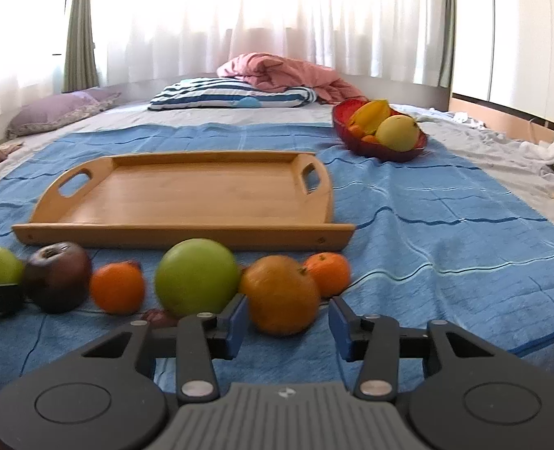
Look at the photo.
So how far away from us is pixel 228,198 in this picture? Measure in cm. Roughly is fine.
37 cm.
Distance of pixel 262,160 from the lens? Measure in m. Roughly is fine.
0.49 m.
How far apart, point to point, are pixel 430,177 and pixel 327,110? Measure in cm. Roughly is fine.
82 cm.
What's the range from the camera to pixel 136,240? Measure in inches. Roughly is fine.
11 in.
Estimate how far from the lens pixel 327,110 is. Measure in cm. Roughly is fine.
119 cm.
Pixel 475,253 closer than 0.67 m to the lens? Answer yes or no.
Yes.
